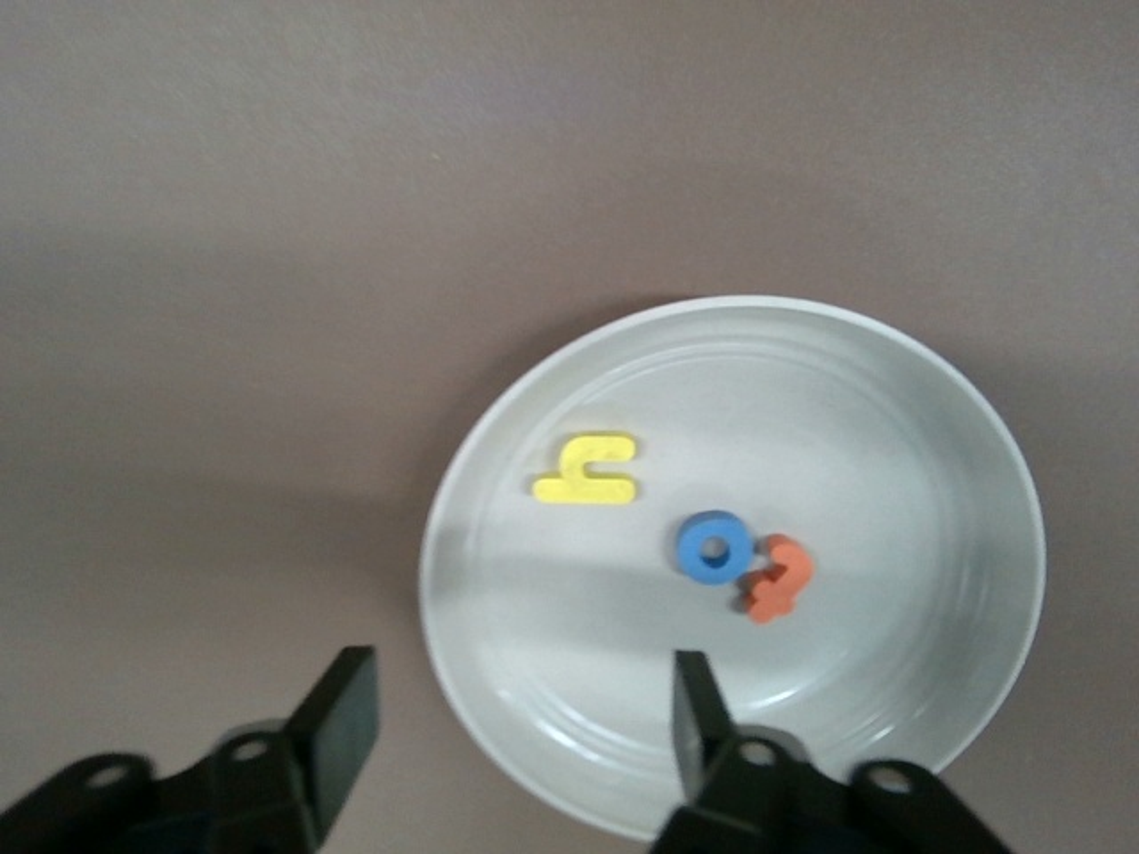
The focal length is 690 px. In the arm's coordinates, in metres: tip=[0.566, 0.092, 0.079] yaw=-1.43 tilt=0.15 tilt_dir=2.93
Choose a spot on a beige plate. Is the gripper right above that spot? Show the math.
Beige plate: pixel (924, 443)
Going straight down, the gripper lands at: (551, 545)
Error right in the picture: about 0.121 m
Error up in the picture: about 0.038 m
Picture right, in the arm's axes = (cos(yaw), sin(yaw)) = (cos(-1.43), sin(-1.43)) = (0.140, -0.990)
Picture up, in the arm's axes = (-sin(yaw), cos(yaw)) = (0.990, 0.140)
Move = error right * picture right + error up * picture up = 0.121 * (0.140, -0.990) + 0.038 * (0.990, 0.140) = (0.055, -0.114) m
Goal = tip + move = (0.566, 0.092) + (0.055, -0.114) = (0.621, -0.022) m
Length of the move = sqrt(0.055^2 + (-0.114)^2) = 0.127 m
Lined up (within 0.02 m)? 0.127 >= 0.02, so no
